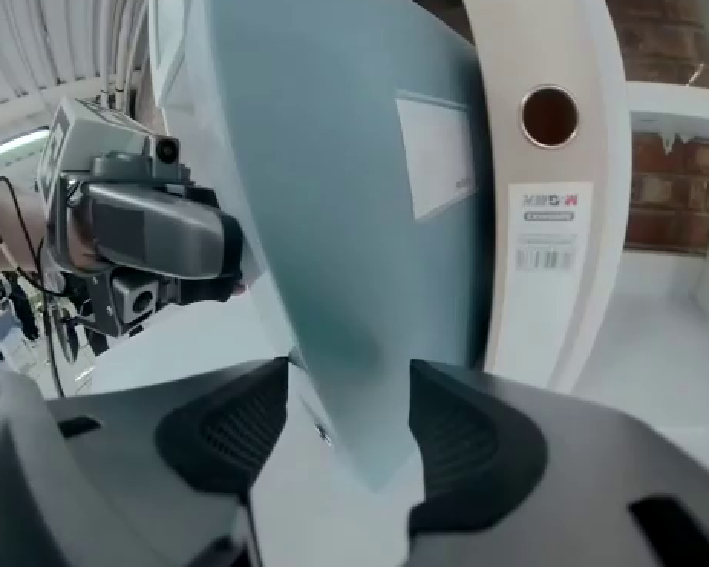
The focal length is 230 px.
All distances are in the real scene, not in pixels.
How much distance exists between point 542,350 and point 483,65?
16.9 cm

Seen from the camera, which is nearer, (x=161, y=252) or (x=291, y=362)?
(x=161, y=252)

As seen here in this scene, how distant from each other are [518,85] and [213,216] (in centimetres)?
13.9

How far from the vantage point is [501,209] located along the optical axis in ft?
0.35

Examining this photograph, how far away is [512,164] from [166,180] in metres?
0.21

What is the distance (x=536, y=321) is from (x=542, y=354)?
0.03 meters

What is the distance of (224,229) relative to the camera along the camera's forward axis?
6.5 centimetres

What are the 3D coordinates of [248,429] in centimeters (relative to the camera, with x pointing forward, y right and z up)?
(7.0, -3.5, -5.1)

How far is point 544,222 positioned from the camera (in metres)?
0.10

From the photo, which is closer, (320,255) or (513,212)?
(320,255)

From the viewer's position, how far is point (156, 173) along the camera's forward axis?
116mm

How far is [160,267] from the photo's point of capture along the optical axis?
64 millimetres

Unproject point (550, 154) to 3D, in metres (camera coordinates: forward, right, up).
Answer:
(0.079, 0.093, 0.057)

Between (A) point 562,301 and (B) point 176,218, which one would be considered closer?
(B) point 176,218

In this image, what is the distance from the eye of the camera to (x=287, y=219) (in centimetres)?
7.1

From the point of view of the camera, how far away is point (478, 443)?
0.189ft

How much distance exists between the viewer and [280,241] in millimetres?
72

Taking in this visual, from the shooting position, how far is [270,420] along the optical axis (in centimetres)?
8.3

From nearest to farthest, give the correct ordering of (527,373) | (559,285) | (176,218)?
(176,218) < (559,285) < (527,373)

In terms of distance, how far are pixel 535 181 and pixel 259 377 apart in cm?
14.7

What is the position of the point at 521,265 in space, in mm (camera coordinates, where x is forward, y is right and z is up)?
(114, 93, 7)

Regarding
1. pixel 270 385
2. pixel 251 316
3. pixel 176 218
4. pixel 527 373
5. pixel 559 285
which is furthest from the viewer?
pixel 251 316

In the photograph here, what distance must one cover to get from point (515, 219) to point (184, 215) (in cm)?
14.5
